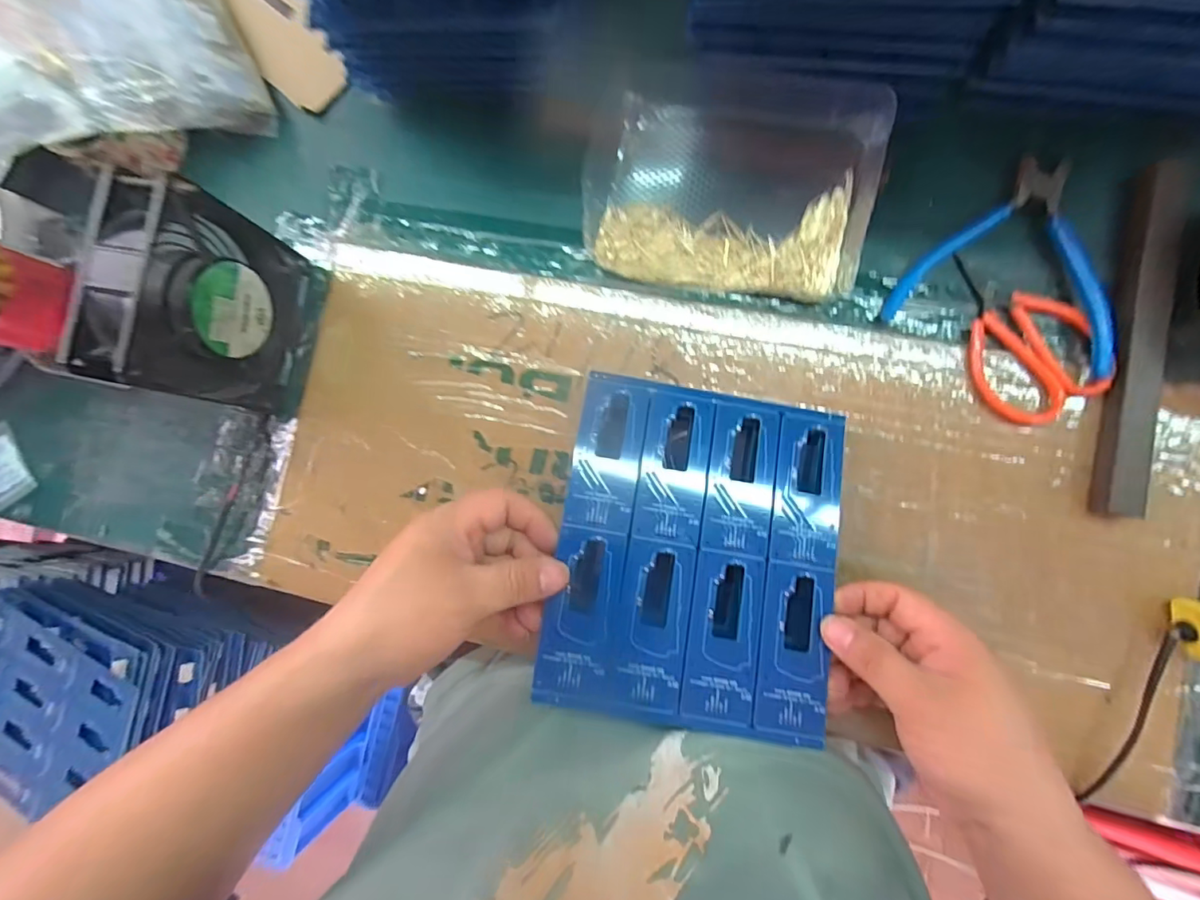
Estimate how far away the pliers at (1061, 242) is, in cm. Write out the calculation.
Opposite edges: (877, 316), (1112, 315)
Actual span across the view ≈ 14.9 cm
Span in pixels = √((1112 - 877)² + (316 - 315)²) = 235 px
Focal length ≈ 520 px
Depth = focal length · actual span / span in pixels = 520 · 14.9 / 235 = 33.0 cm
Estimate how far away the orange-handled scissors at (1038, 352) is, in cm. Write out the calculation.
Opposite edges: (967, 375), (1112, 375)
Actual span across the view ≈ 9.2 cm
Span in pixels = 1112 - 967 = 145 px
Depth = focal length · actual span / span in pixels = 520 · 9.2 / 145 = 33.0 cm
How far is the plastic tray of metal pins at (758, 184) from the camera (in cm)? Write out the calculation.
Opposite edges: (582, 184), (880, 184)
Actual span across the view ≈ 20.0 cm
Span in pixels = 880 - 582 = 298 px
Depth = focal length · actual span / span in pixels = 520 · 20.0 / 298 = 34.9 cm
